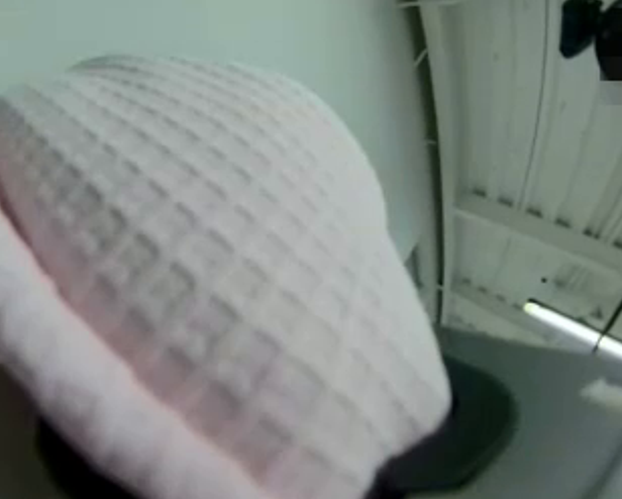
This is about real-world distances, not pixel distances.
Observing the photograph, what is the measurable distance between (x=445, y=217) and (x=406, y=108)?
152.1 centimetres

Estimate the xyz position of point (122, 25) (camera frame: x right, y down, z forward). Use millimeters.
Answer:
(-556, -649, 631)

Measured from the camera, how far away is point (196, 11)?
76.4 centimetres

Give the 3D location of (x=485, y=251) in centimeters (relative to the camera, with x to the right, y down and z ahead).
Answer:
(206.1, 9.5, 353.5)

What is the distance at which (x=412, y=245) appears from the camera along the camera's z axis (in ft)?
10.241

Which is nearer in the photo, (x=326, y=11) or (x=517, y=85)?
(x=326, y=11)

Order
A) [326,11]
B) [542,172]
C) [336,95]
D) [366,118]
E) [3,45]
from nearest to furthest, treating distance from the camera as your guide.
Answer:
[3,45] → [326,11] → [336,95] → [366,118] → [542,172]

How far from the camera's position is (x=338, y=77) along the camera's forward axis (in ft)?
4.479

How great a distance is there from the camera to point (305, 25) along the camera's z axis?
1.084 meters

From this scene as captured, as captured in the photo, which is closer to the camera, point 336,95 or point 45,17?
point 45,17

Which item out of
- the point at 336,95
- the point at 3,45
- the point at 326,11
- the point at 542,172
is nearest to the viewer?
the point at 3,45

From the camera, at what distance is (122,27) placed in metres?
0.636

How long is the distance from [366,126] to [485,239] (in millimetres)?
2397

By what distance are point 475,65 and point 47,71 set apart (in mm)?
2318

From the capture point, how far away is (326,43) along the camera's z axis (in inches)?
47.53

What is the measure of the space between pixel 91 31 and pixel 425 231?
3243mm

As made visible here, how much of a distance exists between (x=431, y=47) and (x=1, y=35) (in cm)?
208.3

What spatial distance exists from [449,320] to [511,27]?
17.664ft

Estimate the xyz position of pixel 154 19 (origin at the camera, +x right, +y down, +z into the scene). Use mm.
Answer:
(-480, -706, 689)

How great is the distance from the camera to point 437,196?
303.1 cm

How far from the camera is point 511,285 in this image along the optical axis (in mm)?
3743

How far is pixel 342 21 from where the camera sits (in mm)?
1205

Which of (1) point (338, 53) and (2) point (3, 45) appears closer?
(2) point (3, 45)
